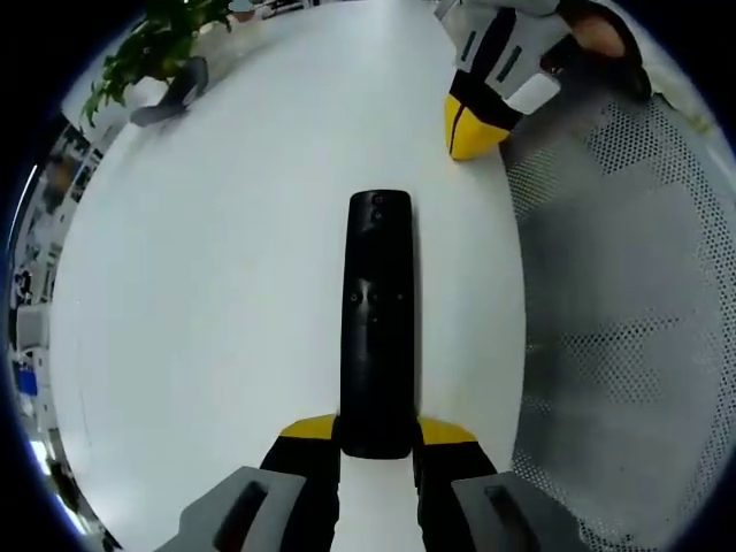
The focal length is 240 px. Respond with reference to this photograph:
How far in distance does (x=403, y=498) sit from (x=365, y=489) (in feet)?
0.077

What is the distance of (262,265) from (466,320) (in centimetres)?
12.8

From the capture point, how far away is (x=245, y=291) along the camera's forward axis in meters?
0.138

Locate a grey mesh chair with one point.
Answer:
(620, 323)

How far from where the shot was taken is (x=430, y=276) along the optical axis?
0.135 metres

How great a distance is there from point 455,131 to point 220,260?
0.181 metres

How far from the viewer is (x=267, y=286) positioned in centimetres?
13.8

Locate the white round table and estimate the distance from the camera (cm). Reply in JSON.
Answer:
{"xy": [230, 288], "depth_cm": 13.9}

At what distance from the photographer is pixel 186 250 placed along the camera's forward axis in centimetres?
14.8

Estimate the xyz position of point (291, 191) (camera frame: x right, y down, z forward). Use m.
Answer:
(-0.063, -0.074, 0.152)

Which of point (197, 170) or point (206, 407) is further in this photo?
point (197, 170)

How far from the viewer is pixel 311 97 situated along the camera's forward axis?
7.12 inches

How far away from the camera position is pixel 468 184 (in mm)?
148

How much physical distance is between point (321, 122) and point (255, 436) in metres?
0.246

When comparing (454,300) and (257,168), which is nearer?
(454,300)

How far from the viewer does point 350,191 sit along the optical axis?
0.490 feet

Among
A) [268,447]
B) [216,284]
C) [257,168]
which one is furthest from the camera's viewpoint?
[257,168]

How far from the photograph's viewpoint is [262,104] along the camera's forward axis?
7.31 inches

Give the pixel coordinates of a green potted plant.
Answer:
(144, 52)

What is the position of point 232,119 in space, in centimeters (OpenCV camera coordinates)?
(-17.0, -20.4, 18.4)

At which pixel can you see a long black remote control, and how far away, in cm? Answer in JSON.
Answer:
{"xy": [378, 323], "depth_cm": 10.7}
